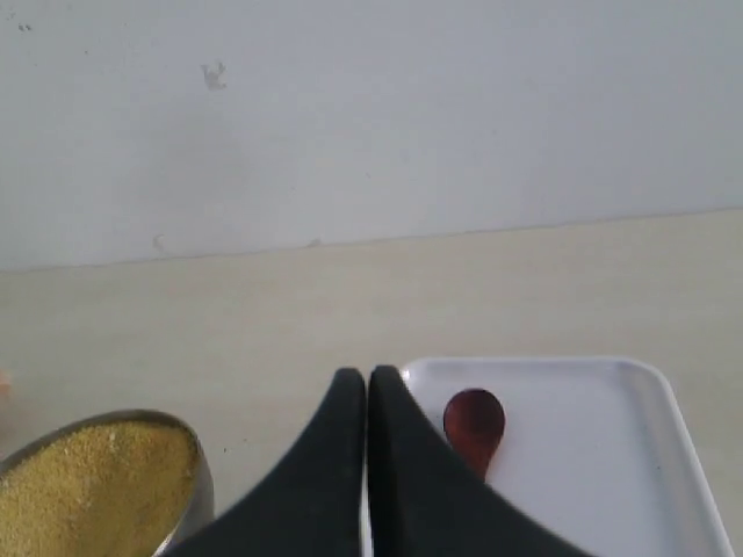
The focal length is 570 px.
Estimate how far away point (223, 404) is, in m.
0.479
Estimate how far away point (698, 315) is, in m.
0.484
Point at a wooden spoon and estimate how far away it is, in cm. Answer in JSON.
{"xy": [475, 428], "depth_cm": 38.7}
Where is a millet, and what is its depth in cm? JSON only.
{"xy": [99, 489], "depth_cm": 34.4}
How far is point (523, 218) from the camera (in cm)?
67.1
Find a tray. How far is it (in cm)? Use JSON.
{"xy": [581, 489], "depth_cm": 34.9}
